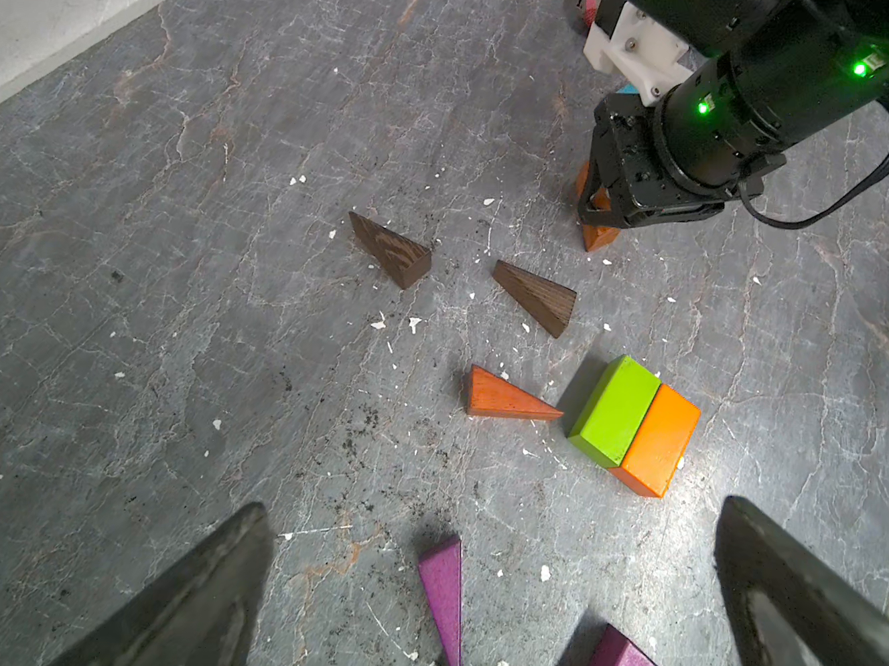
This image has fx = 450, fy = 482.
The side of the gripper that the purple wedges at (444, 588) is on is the left.
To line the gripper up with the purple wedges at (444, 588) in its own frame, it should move 0.026 meters left and 0.155 meters down.
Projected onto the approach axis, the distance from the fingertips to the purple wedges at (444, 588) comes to 0.079 meters.
